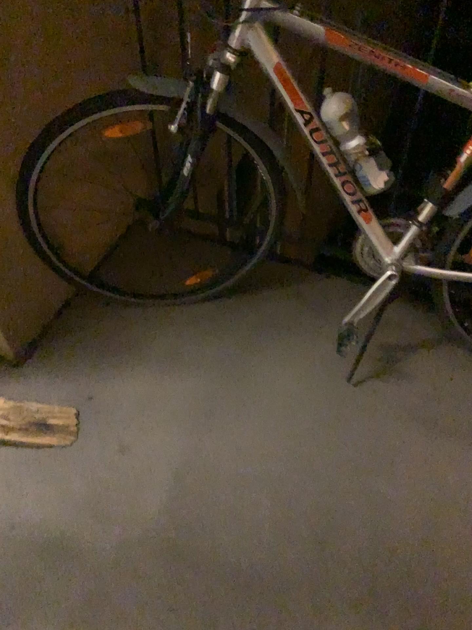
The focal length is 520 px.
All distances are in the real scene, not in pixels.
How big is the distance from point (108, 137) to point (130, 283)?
1.51 feet

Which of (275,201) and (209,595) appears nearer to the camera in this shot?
(209,595)

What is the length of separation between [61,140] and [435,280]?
39.2 inches

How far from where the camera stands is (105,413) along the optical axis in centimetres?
137

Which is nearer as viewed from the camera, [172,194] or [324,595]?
[324,595]

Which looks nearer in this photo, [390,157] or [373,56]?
[373,56]

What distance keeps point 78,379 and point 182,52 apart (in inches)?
48.7

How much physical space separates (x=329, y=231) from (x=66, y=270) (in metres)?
0.84

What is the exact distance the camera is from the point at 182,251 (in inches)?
70.1

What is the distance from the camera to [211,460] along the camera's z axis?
4.19ft

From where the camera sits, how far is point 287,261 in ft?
5.69

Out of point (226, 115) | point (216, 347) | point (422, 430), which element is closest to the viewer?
point (226, 115)

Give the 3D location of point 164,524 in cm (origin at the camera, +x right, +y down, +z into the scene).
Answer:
(-16, 48, 117)

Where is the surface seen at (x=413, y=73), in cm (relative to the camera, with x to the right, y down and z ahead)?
(35, -46, 102)

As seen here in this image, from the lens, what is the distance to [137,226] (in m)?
1.86

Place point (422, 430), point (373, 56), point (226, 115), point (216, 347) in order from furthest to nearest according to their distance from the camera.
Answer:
point (216, 347)
point (422, 430)
point (226, 115)
point (373, 56)

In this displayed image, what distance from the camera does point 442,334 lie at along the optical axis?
1530 mm

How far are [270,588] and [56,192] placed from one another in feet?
3.66

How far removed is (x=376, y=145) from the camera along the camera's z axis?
1179mm

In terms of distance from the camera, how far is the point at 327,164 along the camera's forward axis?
122cm

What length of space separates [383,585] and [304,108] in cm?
103

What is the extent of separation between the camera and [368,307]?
1.35 m

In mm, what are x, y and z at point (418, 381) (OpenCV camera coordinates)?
(495, 198, 1415)
